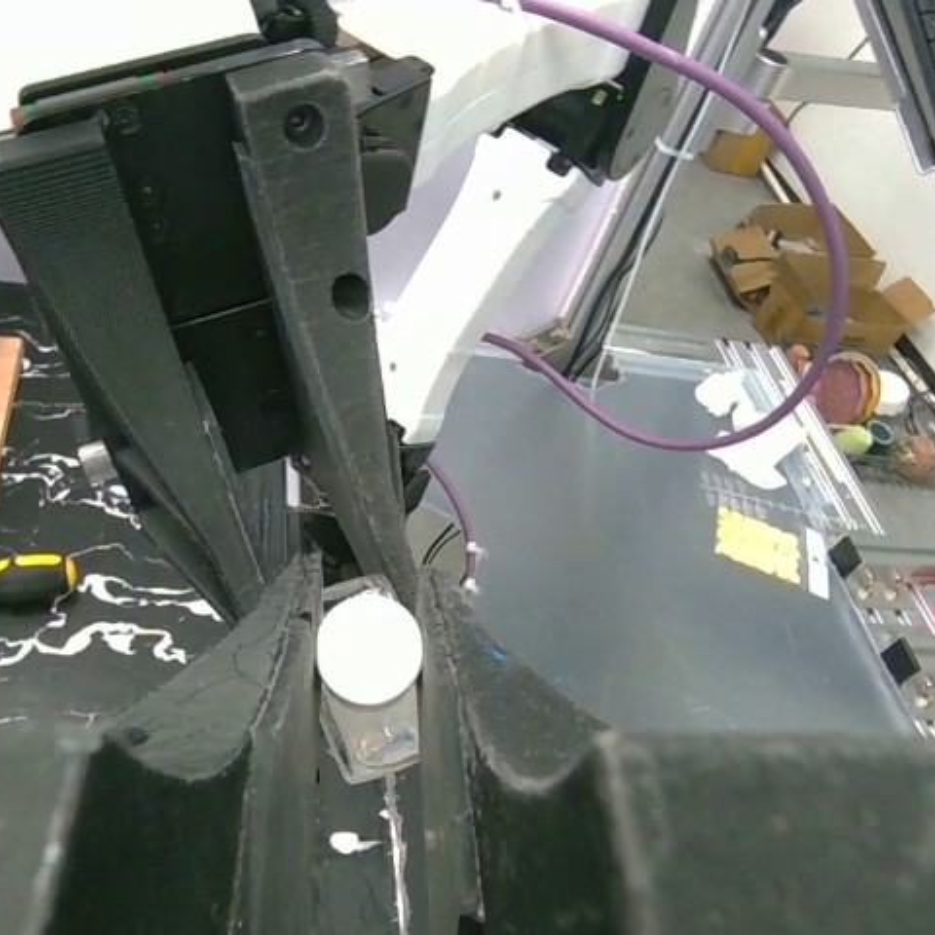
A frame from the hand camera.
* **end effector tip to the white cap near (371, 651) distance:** 3.0 centimetres
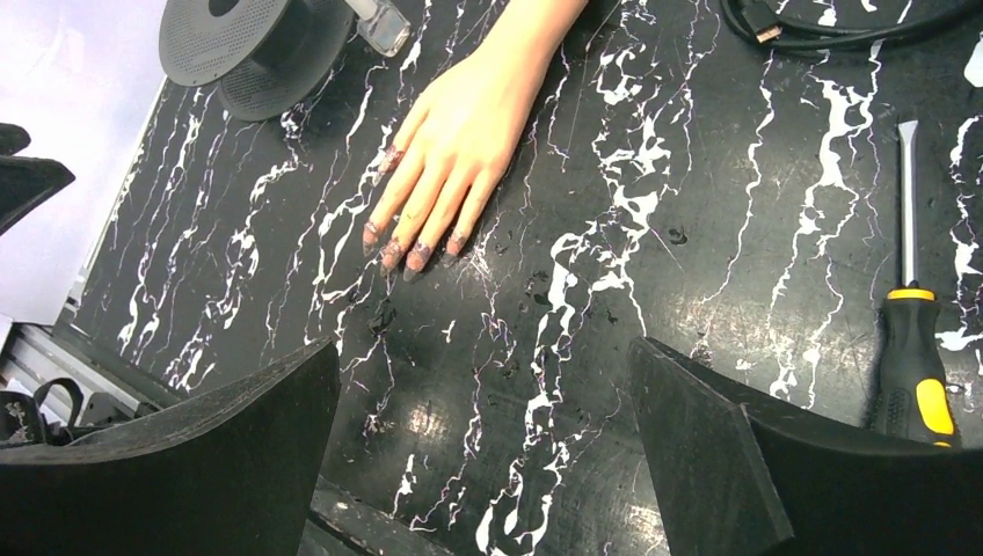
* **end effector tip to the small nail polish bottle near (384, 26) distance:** 36.6 centimetres
